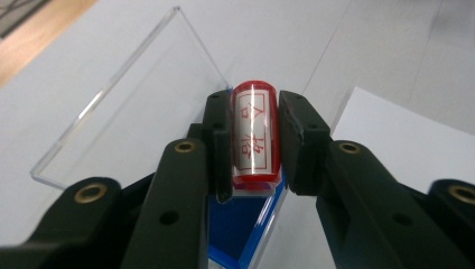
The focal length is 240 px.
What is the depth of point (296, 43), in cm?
26.7
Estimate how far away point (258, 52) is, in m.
0.265
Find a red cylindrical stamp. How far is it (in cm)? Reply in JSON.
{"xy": [255, 148], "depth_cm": 10.3}
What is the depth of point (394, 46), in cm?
25.8
